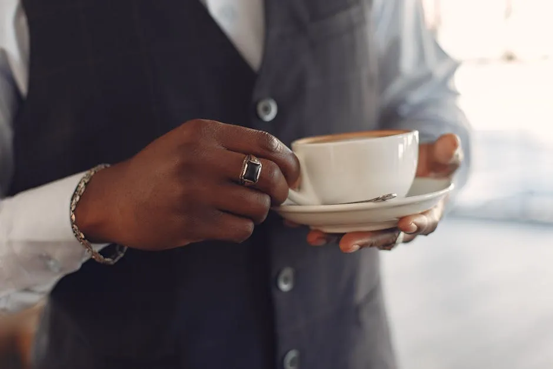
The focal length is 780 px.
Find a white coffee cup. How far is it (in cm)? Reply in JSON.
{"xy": [355, 166], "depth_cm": 66.9}
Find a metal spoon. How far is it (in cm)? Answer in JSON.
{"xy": [377, 199], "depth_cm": 66.4}
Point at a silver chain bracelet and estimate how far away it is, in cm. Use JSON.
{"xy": [78, 231], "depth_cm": 67.1}
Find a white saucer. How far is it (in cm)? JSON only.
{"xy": [369, 211], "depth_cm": 62.2}
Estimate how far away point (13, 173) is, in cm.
79.7
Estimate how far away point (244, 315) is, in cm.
81.7
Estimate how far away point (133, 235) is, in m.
0.63
